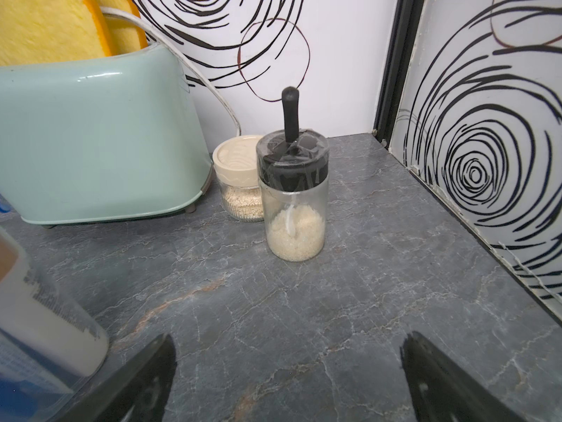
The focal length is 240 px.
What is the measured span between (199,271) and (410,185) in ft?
0.961

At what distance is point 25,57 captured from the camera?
22.2 cm

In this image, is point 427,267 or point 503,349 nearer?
point 503,349

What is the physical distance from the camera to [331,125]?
47.8 centimetres

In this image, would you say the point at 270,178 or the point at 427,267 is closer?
the point at 270,178

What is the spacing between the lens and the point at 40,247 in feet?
0.952

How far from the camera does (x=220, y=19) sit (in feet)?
1.184

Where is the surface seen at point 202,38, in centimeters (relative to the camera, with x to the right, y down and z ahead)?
(-12.2, -25.1, 37.2)

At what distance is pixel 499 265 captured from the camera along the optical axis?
0.223m

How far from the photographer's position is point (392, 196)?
1.028 ft

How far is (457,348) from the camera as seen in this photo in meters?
0.176

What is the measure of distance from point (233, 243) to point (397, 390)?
193mm

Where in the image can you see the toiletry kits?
[7,292]

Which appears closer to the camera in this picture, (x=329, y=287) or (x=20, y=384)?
(x=20, y=384)

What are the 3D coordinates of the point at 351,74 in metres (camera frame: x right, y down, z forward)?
(0.131, -0.234, 0.427)

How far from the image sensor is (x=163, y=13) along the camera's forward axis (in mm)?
350

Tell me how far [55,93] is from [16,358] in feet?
0.622

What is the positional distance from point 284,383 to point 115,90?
10.35 inches

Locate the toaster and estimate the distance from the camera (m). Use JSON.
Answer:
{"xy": [79, 134], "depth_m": 0.228}
